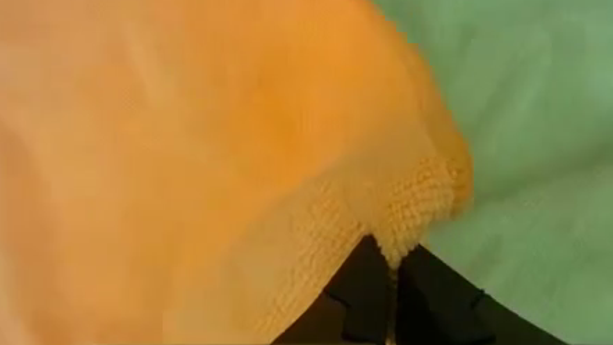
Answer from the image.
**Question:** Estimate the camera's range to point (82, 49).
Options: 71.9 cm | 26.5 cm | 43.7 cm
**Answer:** 26.5 cm

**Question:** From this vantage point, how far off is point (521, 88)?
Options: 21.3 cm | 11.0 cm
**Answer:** 21.3 cm

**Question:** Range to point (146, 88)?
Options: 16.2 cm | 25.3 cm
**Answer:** 25.3 cm

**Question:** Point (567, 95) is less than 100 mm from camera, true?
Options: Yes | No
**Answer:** No

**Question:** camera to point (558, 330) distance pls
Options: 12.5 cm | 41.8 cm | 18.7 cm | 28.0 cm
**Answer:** 18.7 cm

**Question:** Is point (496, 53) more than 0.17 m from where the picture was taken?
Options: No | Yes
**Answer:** Yes

